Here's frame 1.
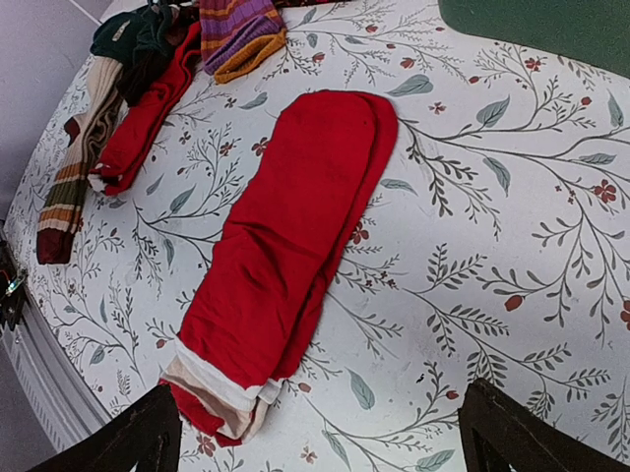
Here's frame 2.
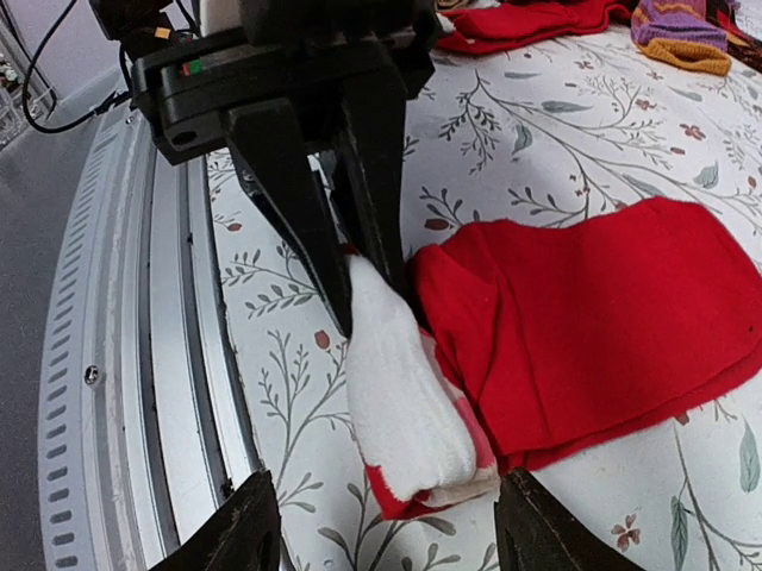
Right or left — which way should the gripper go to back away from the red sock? left
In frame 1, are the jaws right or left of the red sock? right
